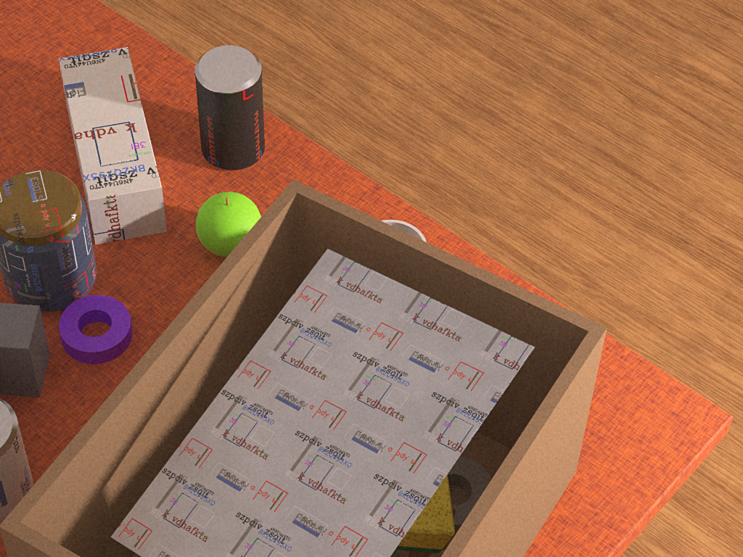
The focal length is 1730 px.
Straight-line distance, the jar at (45, 241) to the point at (202, 273): eighteen centimetres.
Comparing how far the point at (339, 543) and the jar at (45, 241) are from the camera, the nearer is the point at (339, 543).
Measured from the camera, the can at (230, 107) sits behind the point at (118, 389) by thirty-six centimetres.
Between the point at (113, 335) and the point at (686, 288), the greater distance from the camera belongs to the point at (686, 288).
The distance from the camera to the point at (112, 405) is one hundred thirty-four centimetres.
The vector from the can at (230, 107) to the point at (514, 501) has a length of fifty-five centimetres.
Of the two, the point at (202, 273) and the point at (514, 501), the one nearest the camera is the point at (514, 501).
